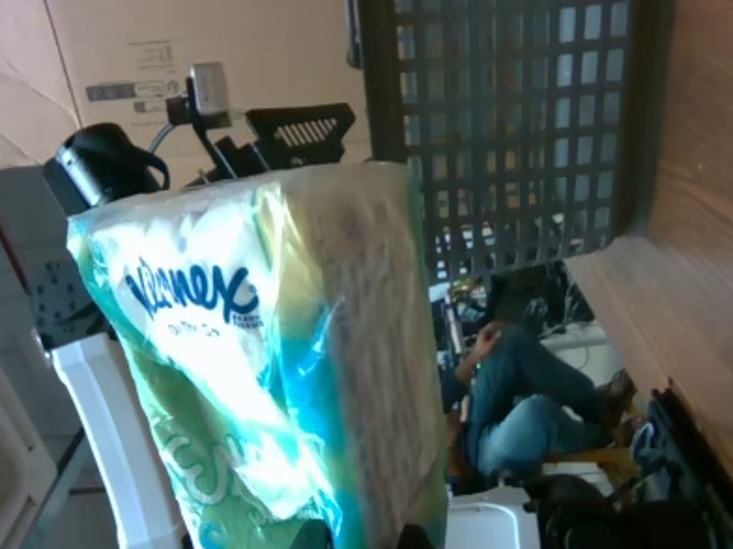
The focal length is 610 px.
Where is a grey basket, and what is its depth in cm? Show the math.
Pixel: (505, 116)
Edge pixels: (372, 142), (628, 134)
Size in pixels = sqrt((628 - 372)**2 + (142 - 134)**2) = 256 px
True size ~ 24.2 cm
Distance from the camera = focal length * true size / size in pixels = 610 * 24.2 / 256 = 57.7 cm
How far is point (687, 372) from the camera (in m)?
0.550
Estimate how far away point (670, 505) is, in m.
0.494
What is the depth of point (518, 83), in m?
0.527
